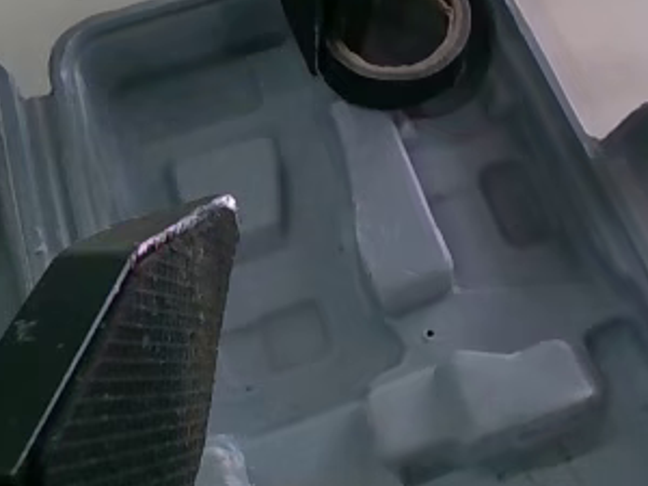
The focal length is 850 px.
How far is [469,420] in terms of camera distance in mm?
184

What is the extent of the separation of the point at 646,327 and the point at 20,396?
155 millimetres

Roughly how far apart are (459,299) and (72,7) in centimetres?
14.4

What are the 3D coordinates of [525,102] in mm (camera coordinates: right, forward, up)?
(53, 219, 37)

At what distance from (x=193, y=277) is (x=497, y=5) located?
161 millimetres

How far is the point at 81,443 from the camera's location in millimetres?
67

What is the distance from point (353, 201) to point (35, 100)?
84 mm

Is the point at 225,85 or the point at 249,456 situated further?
the point at 225,85

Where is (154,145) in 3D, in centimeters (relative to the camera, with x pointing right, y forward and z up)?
(-4.3, 22.8, 2.6)

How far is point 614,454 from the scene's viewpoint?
0.18 m

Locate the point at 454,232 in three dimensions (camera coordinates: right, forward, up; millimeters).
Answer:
(32, 208, 3)

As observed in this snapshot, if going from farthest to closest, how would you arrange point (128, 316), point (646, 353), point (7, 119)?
1. point (7, 119)
2. point (646, 353)
3. point (128, 316)

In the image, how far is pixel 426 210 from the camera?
20.5cm

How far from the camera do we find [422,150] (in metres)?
0.22

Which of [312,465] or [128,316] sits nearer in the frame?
[128,316]

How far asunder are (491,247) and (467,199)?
0.01m

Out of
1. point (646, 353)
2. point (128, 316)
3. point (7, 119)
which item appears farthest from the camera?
point (7, 119)

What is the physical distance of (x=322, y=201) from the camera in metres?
0.22

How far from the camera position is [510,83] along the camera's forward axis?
8.75 inches

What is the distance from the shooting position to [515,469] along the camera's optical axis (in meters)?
0.19

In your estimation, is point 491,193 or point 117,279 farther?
point 491,193

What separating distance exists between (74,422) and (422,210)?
5.76 inches

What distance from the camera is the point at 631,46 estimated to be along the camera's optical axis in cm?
23.4
